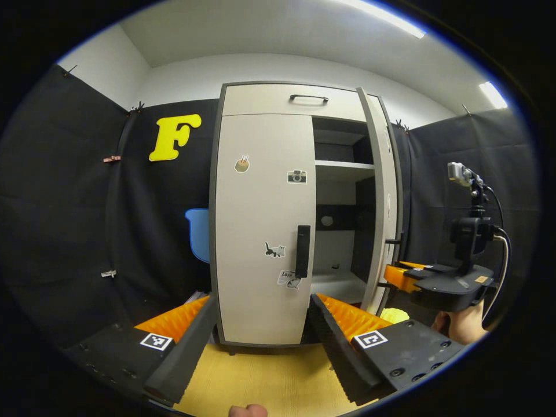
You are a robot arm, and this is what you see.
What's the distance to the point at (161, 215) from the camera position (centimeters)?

81.6

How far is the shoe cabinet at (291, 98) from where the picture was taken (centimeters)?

47.4

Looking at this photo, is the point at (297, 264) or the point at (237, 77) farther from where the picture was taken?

point at (237, 77)

